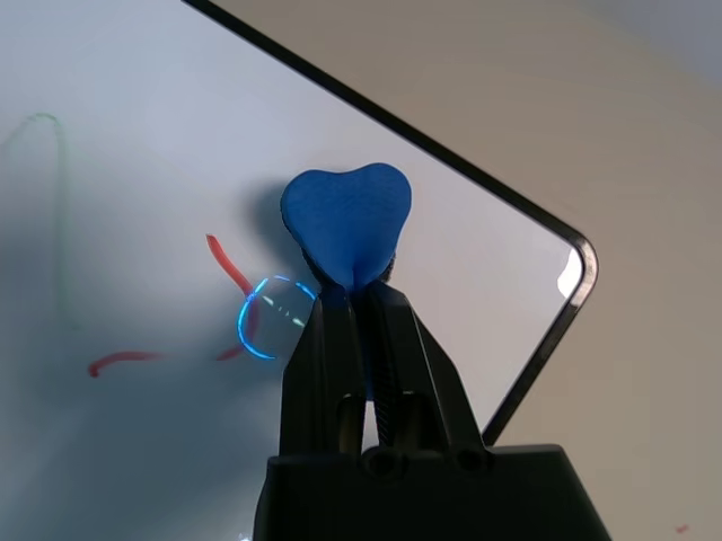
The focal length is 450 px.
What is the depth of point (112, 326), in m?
0.181
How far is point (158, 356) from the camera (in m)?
0.181
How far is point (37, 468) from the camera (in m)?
0.172
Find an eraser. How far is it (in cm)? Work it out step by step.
Pixel: (346, 221)
Edges: (292, 235), (404, 223)
Apparent span = √((404 - 292)² + (235 - 223)²) = 113 px
Actual span ≈ 3.5 cm
Distance = focal length · actual span / apparent span = 450 · 3.5 / 113 = 13.9 cm
